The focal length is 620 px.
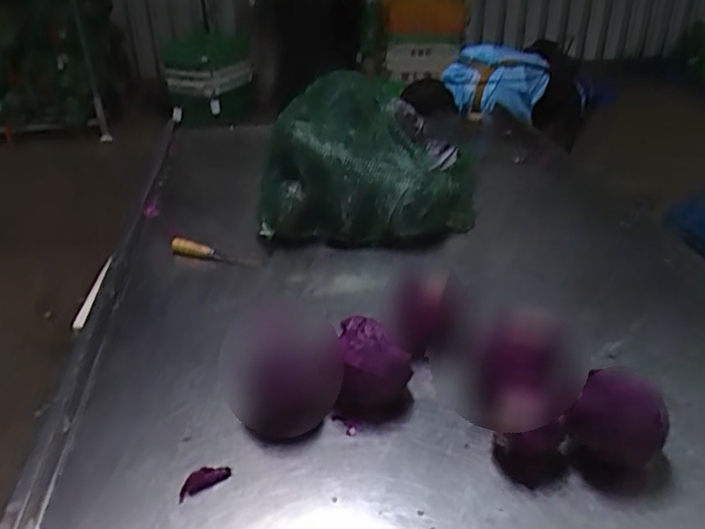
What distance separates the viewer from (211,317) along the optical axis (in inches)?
43.45

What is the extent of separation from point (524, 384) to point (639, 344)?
289 mm

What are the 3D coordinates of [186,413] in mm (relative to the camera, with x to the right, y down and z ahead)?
(-227, 204, 847)

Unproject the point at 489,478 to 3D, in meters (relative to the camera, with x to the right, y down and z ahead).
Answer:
(0.167, 0.260, 0.752)

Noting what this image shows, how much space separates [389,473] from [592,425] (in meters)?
0.254

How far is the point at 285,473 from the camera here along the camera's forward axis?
30.50 inches

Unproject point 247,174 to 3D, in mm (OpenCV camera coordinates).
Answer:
(-278, -239, 1643)

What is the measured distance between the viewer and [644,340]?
38.38 inches

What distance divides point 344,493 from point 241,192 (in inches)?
40.01

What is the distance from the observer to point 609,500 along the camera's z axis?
2.372 ft

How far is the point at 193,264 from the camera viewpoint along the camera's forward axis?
1.190 m

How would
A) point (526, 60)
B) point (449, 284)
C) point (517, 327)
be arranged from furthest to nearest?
point (526, 60)
point (449, 284)
point (517, 327)

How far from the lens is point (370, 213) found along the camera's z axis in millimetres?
1222

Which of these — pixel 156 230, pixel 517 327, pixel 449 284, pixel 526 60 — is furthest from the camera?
pixel 526 60

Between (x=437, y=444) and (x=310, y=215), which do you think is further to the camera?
(x=310, y=215)

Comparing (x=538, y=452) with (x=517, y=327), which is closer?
(x=538, y=452)

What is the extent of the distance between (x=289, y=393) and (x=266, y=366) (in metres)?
0.083

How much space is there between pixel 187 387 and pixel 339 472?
27.1 centimetres

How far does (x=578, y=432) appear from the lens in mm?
759

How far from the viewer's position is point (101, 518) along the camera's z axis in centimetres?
70.2

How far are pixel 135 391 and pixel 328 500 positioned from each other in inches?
13.32

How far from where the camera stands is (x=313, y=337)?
103.8 cm

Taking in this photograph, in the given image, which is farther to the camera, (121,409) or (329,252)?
(329,252)
